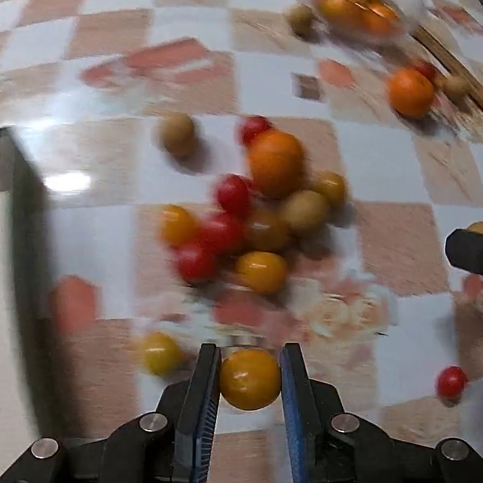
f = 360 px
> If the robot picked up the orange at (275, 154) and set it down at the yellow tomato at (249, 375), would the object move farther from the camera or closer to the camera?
closer
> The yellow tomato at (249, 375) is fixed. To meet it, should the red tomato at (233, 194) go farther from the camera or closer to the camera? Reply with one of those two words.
closer
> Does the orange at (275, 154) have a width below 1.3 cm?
No
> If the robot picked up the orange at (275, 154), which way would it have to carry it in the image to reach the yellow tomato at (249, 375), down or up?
down
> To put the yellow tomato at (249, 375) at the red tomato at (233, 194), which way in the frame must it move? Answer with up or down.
up
